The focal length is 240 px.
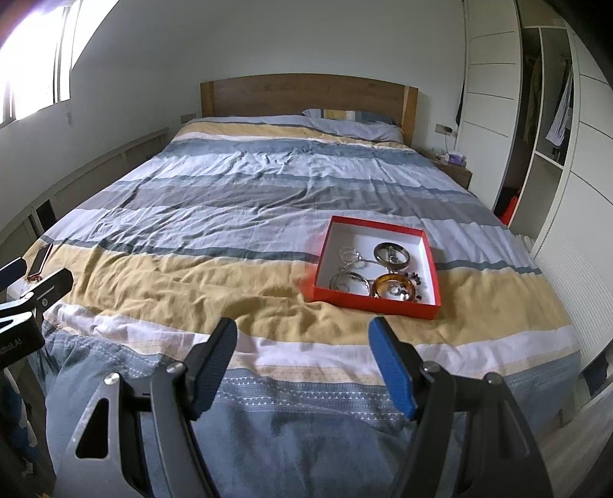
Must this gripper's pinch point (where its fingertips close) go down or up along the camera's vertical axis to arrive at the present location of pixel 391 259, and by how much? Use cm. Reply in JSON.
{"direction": "up", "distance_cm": 3.3}

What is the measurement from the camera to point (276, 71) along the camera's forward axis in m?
1.494

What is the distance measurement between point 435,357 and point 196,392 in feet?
1.044

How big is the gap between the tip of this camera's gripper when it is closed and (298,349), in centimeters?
18.6

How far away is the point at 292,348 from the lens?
296 millimetres

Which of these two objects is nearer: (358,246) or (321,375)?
(321,375)

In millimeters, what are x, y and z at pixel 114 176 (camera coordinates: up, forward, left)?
(633, 1306, 1466)

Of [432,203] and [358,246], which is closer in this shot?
[358,246]

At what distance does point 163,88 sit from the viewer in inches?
59.44

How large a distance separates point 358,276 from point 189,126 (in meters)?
1.705

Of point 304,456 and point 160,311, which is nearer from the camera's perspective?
point 304,456

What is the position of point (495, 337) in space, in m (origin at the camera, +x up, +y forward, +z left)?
(-0.136, 0.286, -0.329)

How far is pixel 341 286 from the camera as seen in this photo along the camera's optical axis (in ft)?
1.295

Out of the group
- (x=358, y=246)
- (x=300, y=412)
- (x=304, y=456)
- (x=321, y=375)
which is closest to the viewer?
(x=304, y=456)

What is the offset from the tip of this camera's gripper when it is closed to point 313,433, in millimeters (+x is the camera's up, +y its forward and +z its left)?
(-144, 63, -9)

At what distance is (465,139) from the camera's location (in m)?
1.529

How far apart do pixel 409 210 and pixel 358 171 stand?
33.2 cm

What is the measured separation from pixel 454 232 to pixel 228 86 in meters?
2.037

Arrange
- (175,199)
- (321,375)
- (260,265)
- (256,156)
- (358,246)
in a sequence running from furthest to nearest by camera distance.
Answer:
(256,156) > (175,199) > (358,246) > (260,265) > (321,375)

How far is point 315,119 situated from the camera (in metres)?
1.518

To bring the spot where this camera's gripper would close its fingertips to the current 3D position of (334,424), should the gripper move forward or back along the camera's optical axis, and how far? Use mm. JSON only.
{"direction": "forward", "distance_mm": 73}

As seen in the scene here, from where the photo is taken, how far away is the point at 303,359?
0.275 metres

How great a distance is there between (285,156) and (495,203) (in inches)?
58.90

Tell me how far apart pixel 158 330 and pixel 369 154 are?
118.8 centimetres

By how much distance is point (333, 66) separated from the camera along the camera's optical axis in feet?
4.720

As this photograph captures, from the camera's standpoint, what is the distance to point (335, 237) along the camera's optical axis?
495 millimetres

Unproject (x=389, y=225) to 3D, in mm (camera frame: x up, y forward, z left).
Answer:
(68, 477, -184)
